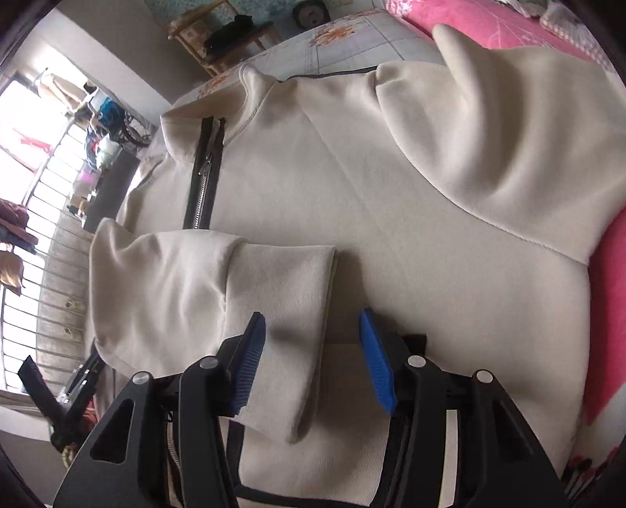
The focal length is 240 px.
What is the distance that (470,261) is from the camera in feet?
0.325

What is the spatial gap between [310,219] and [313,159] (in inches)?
2.06

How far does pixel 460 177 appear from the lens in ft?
0.332

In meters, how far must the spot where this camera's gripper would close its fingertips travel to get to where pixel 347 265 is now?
0.038

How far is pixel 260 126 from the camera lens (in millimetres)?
219

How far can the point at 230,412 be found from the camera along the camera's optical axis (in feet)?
0.215

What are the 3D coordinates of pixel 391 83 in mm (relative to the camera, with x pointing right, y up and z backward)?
(68, 146, -153)

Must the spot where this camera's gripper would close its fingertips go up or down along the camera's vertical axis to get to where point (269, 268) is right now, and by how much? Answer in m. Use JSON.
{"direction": "up", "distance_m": 0.031}

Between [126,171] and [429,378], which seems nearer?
[429,378]

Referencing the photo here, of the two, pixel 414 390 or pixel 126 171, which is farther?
pixel 126 171

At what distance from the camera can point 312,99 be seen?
0.204 m

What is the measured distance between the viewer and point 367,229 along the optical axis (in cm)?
13.1

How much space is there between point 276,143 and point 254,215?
0.251ft

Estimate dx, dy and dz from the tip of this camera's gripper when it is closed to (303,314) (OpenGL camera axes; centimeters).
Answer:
(-0.5, 0.7, 0.6)

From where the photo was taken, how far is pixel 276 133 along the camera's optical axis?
20.7 cm

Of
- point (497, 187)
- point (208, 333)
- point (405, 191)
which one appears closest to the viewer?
point (497, 187)

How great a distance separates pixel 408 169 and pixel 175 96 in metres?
1.795

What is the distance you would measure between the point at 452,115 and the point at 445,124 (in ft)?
0.036

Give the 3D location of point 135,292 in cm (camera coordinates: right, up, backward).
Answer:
(-19.2, -3.7, -21.3)

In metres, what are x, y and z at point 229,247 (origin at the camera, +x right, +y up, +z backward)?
(-0.052, 0.007, -0.147)

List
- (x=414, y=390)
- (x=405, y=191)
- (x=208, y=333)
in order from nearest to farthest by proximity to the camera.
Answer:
(x=414, y=390), (x=405, y=191), (x=208, y=333)

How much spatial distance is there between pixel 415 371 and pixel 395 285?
0.053 meters

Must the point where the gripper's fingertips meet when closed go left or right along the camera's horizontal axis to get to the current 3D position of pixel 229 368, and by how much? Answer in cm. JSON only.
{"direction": "left", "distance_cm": 3.0}

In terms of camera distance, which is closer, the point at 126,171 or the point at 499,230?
the point at 499,230

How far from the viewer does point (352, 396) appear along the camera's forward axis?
0.109 meters

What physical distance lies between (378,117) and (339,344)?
0.157 meters

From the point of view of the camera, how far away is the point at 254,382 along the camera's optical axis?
0.398 ft
